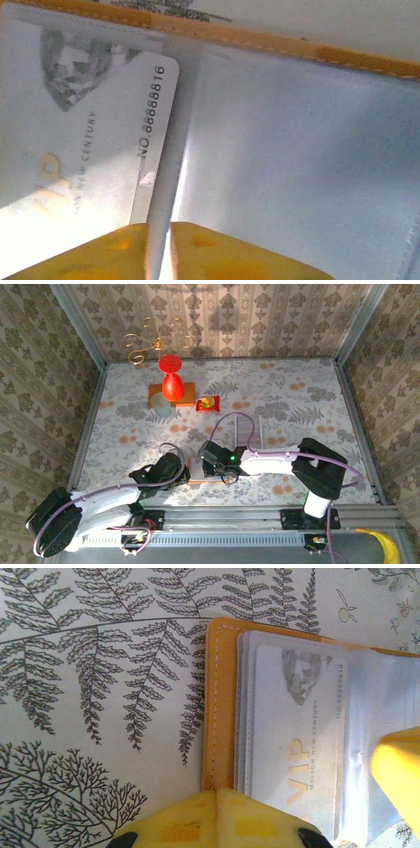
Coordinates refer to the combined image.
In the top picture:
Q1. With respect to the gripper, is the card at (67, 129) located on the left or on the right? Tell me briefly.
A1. Should be left.

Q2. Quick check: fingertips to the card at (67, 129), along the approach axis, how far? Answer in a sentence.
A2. That'd be 1.1 in.

